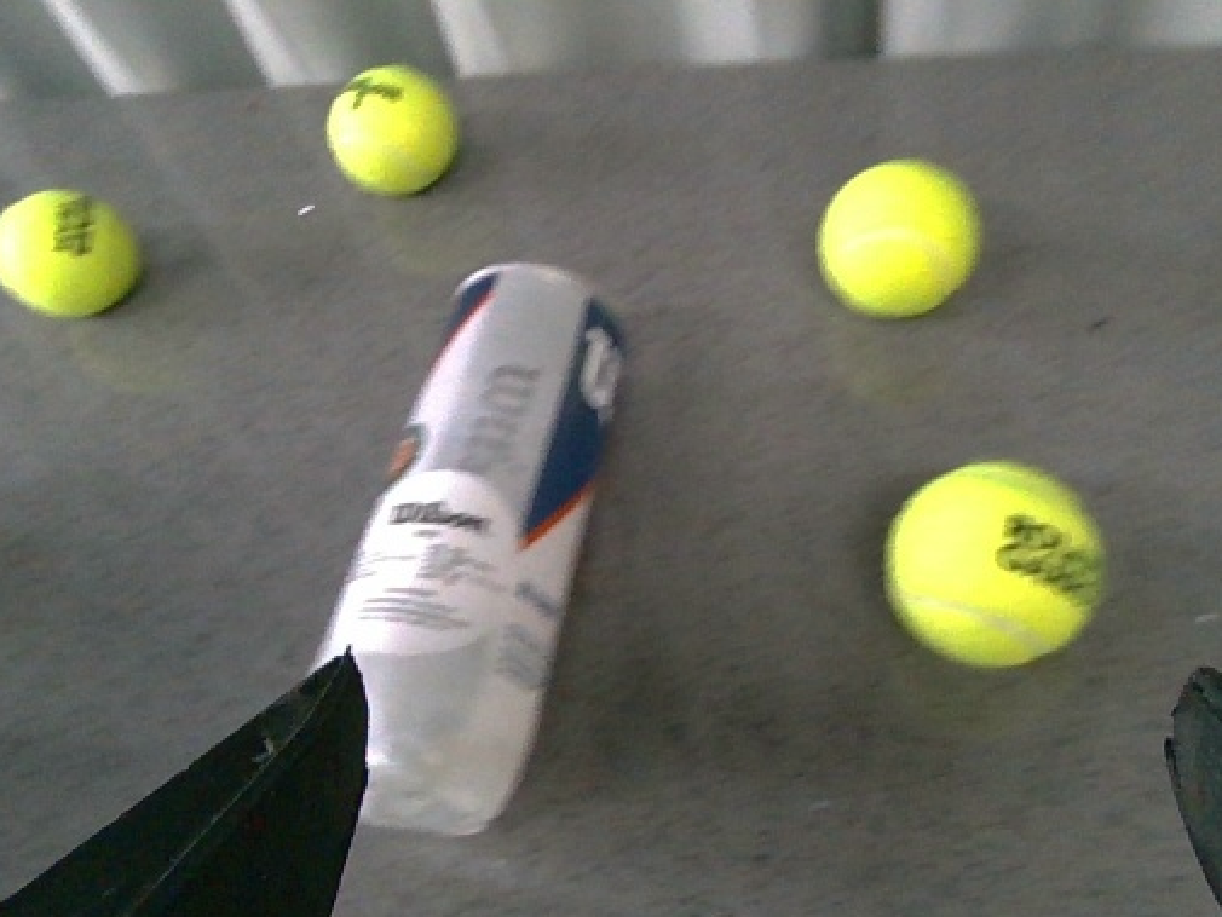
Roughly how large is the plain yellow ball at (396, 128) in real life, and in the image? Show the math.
Actual size: about 6.9 cm
Opposite edges: (338, 158), (448, 103)
Apparent size = sqrt((448 - 338)^2 + (158 - 103)^2) = 123 px
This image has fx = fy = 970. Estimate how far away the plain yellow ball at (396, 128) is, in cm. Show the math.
Depth = focal length * actual size / apparent size = 970 * 6.9 / 123 = 54.4 cm
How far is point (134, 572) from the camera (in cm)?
43.0
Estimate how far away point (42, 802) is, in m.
0.368
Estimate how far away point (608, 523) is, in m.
0.404
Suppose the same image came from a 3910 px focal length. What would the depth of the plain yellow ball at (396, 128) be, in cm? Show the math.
Depth = focal length * actual size / apparent size = 3910 * 6.9 / 123 = 219.3 cm
